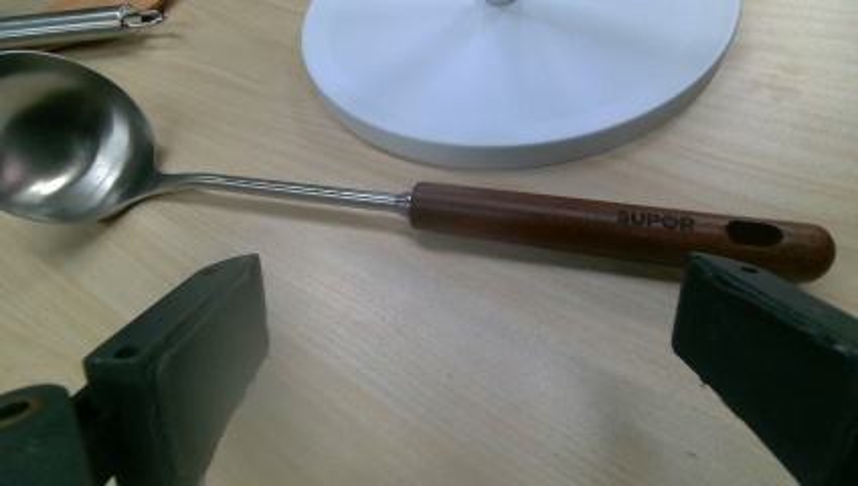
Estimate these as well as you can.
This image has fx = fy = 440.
(1) Which half of the photo could you skip when looking for the ladle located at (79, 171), right or left? Return JSON.
Solution: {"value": "right"}
(2) Sharing only one half of the picture, right or left, which half would mostly show the ladle? Return JSON.
Solution: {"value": "left"}
